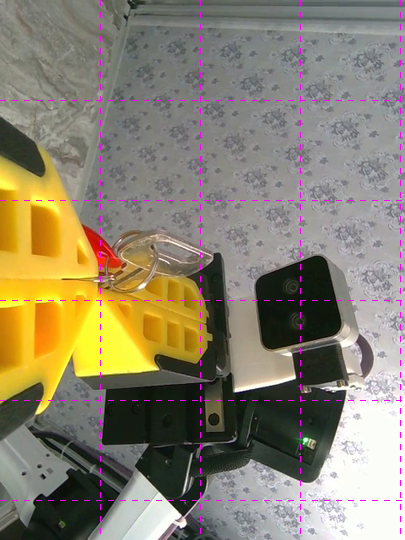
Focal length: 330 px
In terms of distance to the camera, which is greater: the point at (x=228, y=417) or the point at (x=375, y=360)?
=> Farther: the point at (x=375, y=360)
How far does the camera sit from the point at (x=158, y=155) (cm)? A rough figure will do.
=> 73 centimetres.
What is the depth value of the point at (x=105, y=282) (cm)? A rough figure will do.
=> It's about 11 centimetres away.
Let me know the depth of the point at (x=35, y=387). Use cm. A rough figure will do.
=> Maybe 6 centimetres.
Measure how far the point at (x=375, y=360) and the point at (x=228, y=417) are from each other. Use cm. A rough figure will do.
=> The distance is about 48 centimetres.
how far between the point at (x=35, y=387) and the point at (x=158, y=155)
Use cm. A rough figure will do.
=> That's roughly 73 centimetres.
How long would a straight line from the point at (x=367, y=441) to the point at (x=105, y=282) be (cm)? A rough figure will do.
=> ~61 centimetres
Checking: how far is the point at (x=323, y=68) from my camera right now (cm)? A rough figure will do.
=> The point at (x=323, y=68) sits about 59 centimetres away.
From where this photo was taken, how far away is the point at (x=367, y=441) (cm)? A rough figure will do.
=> I'd estimate 56 centimetres.
